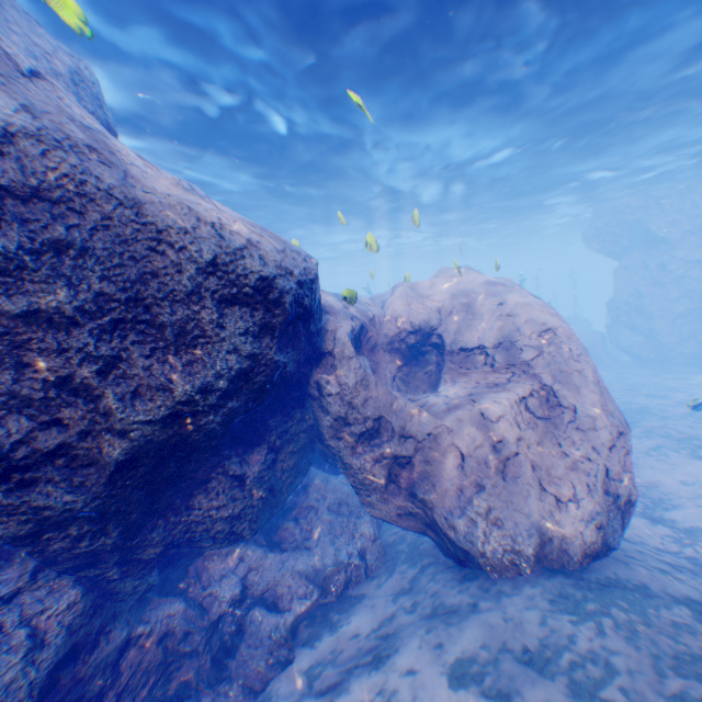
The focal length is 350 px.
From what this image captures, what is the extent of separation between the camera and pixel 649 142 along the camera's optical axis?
55.3ft

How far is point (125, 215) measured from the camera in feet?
12.2

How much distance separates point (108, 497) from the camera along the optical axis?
3986mm

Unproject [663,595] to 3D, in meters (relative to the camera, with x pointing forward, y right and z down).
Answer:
(4.98, 4.43, 3.47)

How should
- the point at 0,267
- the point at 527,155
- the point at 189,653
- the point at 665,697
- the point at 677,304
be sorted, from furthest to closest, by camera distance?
1. the point at 677,304
2. the point at 527,155
3. the point at 189,653
4. the point at 665,697
5. the point at 0,267

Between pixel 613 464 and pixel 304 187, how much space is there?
1781 centimetres

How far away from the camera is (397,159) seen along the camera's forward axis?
53.2 ft

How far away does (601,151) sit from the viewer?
1750cm

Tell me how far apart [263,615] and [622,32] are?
16316 millimetres

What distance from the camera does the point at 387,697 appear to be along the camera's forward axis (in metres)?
4.05

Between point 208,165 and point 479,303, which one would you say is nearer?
point 479,303

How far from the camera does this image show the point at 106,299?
3.67m

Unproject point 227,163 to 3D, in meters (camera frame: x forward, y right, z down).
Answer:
(15.09, -5.30, -8.04)

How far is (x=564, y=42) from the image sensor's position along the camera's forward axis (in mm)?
9648

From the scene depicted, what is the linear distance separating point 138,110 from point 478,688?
15.4 meters

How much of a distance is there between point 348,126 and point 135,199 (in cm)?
1153

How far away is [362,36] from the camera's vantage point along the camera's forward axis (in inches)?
347

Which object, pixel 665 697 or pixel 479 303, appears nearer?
pixel 665 697

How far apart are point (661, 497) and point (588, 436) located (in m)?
6.16

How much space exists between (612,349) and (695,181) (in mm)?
13482

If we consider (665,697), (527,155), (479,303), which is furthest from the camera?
(527,155)

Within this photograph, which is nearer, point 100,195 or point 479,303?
point 100,195

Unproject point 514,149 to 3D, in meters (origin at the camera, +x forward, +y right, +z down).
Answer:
(16.31, 7.62, -9.35)
